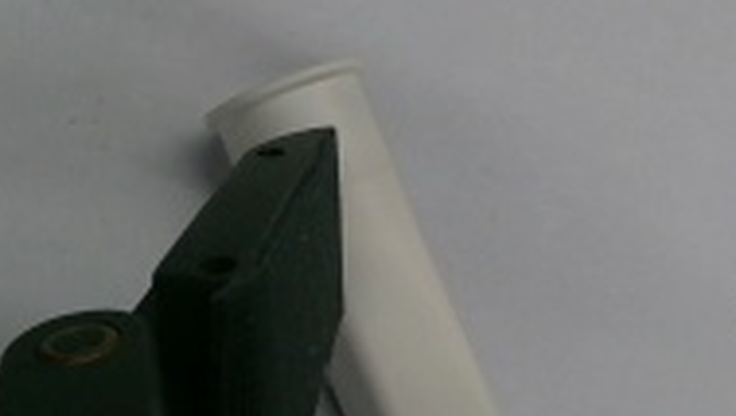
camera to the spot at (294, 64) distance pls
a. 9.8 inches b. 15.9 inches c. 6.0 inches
c.
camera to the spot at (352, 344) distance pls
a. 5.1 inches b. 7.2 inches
a.
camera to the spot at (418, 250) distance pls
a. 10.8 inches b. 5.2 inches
b.
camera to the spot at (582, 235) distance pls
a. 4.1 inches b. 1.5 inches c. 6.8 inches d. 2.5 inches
c.
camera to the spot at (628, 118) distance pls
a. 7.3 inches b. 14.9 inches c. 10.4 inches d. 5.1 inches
a.
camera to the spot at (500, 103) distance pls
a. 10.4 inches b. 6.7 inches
b.
